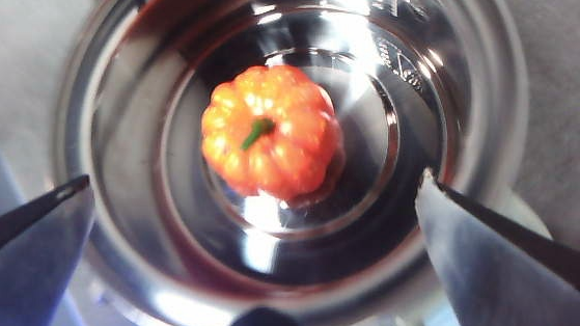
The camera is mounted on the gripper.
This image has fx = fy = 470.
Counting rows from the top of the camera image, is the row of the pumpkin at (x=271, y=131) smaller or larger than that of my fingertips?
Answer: smaller
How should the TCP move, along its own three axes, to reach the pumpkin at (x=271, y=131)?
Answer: right: 0.8 centimeters, down: 3.6 centimeters and forward: 11.3 centimeters
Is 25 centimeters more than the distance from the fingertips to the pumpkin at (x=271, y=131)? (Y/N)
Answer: Y
